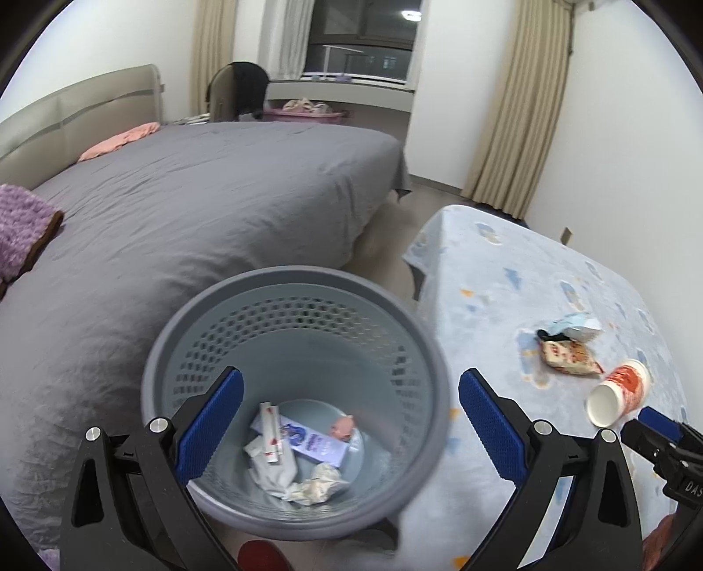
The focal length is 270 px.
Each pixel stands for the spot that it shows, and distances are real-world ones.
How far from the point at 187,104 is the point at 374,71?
6.312 ft

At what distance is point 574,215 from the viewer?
3.401 ft

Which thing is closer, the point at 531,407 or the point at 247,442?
the point at 531,407

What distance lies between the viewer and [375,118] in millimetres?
2196

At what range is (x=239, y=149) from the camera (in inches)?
26.66

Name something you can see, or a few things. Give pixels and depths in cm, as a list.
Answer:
- grey bed (197,211): 36.4 cm
- grey perforated wastebasket (294,395): 42.7 cm

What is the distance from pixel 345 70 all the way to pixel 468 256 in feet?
9.395

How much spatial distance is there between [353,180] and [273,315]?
0.498m

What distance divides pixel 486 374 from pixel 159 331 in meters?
0.351

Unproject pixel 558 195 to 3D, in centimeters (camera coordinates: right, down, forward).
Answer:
(127.6, -61.0, 122.6)

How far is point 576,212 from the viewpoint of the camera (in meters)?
1.023

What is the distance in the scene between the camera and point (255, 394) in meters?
0.367

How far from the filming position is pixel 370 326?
30.6 centimetres

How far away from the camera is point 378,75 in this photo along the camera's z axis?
2059mm

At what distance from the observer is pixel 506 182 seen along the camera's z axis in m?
1.611

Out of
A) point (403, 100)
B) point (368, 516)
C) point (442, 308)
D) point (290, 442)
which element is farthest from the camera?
point (403, 100)

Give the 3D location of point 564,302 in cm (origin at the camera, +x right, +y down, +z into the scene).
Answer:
(36.0, 1.5, 35.3)

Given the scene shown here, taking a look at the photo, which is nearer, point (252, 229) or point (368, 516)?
point (368, 516)
